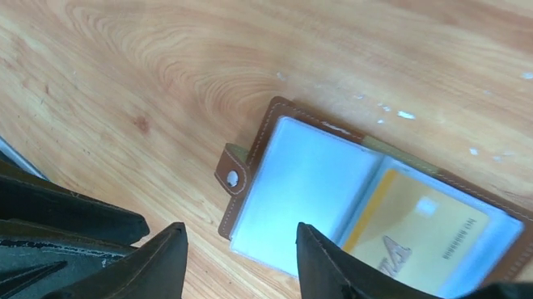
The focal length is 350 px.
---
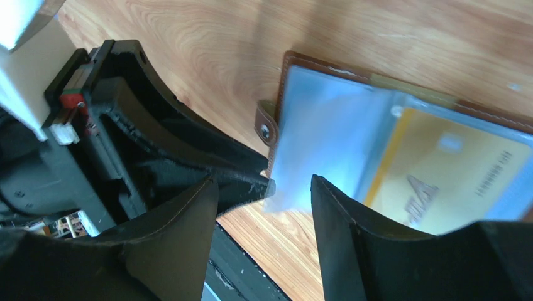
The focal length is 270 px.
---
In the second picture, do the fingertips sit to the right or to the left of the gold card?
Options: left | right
left
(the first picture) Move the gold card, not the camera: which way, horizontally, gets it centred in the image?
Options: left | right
left
